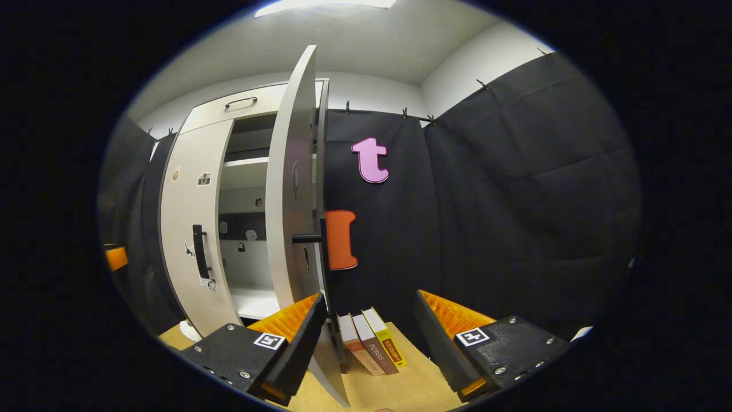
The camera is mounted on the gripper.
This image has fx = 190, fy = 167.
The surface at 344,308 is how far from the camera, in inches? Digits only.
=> 29.2
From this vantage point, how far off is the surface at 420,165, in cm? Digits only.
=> 93.8
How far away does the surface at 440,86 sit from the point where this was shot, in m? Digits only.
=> 1.345
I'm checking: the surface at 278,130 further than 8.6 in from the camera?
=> no
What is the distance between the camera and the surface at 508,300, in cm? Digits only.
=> 47.8
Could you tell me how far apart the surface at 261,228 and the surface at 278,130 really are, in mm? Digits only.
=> 601
